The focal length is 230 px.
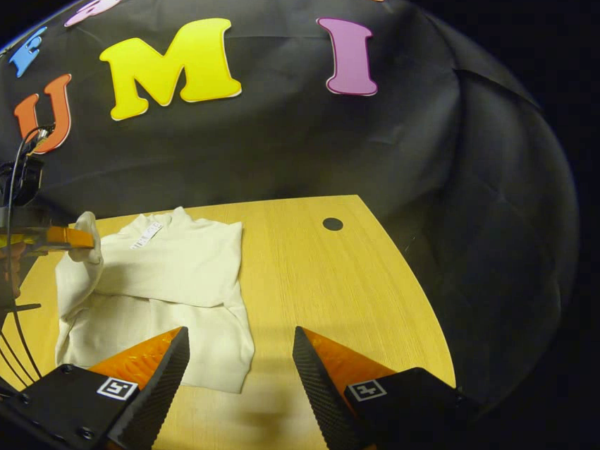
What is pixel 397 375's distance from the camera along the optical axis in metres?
0.074

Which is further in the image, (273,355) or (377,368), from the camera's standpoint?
(273,355)

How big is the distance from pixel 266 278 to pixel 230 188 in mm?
350

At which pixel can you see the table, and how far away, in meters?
(347, 297), 0.420 meters

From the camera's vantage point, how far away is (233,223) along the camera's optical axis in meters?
0.547

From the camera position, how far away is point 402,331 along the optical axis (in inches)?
13.95

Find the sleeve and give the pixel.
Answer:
[75, 283]

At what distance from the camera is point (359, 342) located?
1.104ft

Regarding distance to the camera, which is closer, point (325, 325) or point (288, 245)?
point (325, 325)

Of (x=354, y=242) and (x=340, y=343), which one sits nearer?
(x=340, y=343)

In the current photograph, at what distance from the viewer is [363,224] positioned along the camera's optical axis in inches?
24.84

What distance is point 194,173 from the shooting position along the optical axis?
0.577 m

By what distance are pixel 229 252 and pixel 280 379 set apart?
1.025ft

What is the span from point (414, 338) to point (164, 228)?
2.193ft

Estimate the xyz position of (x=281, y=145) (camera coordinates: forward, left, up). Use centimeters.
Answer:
(58.7, 4.0, 24.7)

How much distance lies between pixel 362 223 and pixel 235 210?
37.2 cm

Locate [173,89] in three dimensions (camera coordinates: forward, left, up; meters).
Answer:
(0.395, 0.274, 0.391)

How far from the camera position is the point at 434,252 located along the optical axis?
783mm

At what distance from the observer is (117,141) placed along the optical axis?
43.1 centimetres
